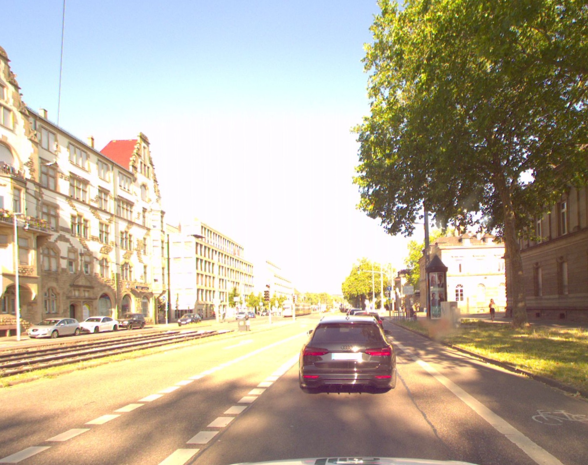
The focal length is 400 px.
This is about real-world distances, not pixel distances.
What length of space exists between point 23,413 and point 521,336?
1586 centimetres

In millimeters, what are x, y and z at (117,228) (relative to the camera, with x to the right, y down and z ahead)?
(-19607, 31, 49113)

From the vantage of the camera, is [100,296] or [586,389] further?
[100,296]

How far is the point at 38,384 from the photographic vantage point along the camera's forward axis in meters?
8.85

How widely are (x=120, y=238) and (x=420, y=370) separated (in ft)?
152

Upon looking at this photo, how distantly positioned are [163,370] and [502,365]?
28.6 feet

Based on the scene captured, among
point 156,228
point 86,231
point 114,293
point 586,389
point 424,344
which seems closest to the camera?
point 586,389

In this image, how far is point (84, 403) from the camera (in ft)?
22.3

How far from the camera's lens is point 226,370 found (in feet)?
33.0

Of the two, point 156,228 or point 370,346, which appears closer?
point 370,346

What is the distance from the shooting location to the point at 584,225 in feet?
72.7

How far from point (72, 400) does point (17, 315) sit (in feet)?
89.6

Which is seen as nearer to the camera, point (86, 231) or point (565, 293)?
point (565, 293)

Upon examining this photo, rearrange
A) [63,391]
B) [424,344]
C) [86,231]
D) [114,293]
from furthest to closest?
[114,293]
[86,231]
[424,344]
[63,391]

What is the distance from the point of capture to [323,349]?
6.67m

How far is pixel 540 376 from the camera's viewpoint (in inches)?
289

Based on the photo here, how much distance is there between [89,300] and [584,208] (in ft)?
143

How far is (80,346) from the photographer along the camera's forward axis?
841 inches

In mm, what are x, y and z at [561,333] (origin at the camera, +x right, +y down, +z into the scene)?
(10710, 3886, 14242)

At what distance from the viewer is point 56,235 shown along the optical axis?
3943cm

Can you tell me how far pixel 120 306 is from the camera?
4755 centimetres

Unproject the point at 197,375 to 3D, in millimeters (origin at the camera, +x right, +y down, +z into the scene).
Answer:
(-2195, 3328, 9235)

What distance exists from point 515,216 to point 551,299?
8.32 metres
